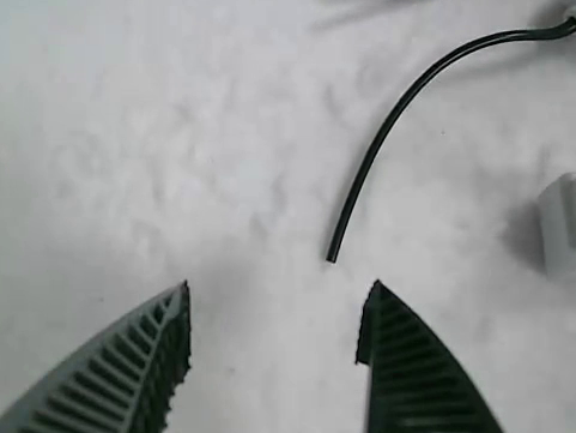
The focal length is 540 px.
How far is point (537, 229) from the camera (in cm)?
15.9
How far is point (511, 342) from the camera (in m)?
0.152
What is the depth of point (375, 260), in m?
0.164
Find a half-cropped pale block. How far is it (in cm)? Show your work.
Position in the image: (574, 224)
Edge pixels: (570, 173), (570, 276)
Size in the image = 276 - 173 = 103 px
Real size ≈ 2.8 cm
Distance from the camera = focal length · real size / size in the image = 540 · 2.8 / 103 = 14.7 cm
